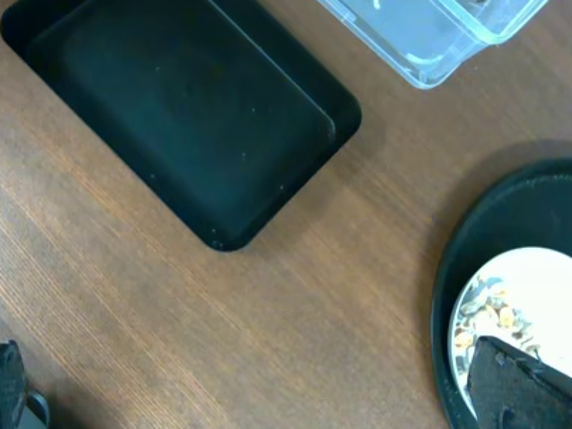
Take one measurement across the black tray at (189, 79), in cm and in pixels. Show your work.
Real span ≈ 19.0 cm
Edges: (109, 144), (253, 0)
Span in pixels = √((253 − 109)² + (144 − 0)²) = 204 px
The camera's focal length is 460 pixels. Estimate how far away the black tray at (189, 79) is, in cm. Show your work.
Depth = focal length × real span / span in pixels = 460 × 19.0 / 204 = 42.8 cm
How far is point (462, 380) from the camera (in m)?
0.398
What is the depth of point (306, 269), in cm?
40.8
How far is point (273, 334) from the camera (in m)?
0.392
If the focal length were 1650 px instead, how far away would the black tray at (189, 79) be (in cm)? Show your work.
Depth = focal length × real span / span in pixels = 1650 × 19.0 / 204 = 153.7 cm
